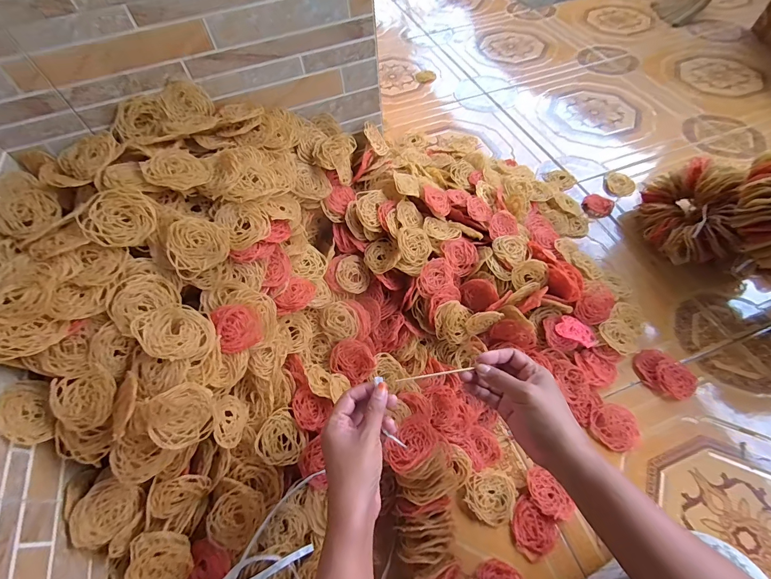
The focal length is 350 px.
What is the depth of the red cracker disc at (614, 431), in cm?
48.9
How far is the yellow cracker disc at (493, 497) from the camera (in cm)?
45.2
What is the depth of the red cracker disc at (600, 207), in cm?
71.4
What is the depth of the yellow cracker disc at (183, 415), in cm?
34.7
